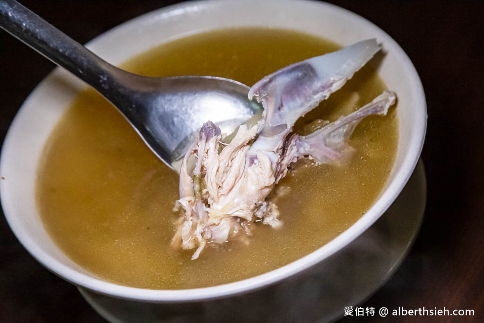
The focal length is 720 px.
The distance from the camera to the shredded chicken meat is 0.215 m.
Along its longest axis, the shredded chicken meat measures 0.085 m.
